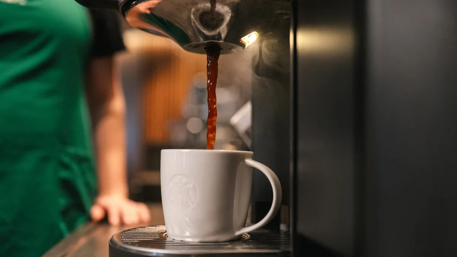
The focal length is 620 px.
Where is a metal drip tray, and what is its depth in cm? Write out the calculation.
Position in the image: (176, 248)
Endpoints: (109, 243), (289, 245)
Size in pixels = √((289 - 109)² + (245 - 243)²) = 180 px
Physical size ≈ 17.6 cm
Distance = focal length × physical size / size in pixels = 620 × 17.6 / 180 = 60.6 cm
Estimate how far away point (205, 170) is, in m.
0.606
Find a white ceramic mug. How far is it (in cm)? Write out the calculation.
Position in the image: (210, 193)
Endpoints: (162, 192), (281, 196)
Size in pixels = √((281 - 162)² + (196 - 192)²) = 119 px
Physical size ≈ 11.8 cm
Distance = focal length × physical size / size in pixels = 620 × 11.8 / 119 = 61.5 cm
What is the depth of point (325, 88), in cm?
59.4
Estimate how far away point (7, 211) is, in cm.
80.1
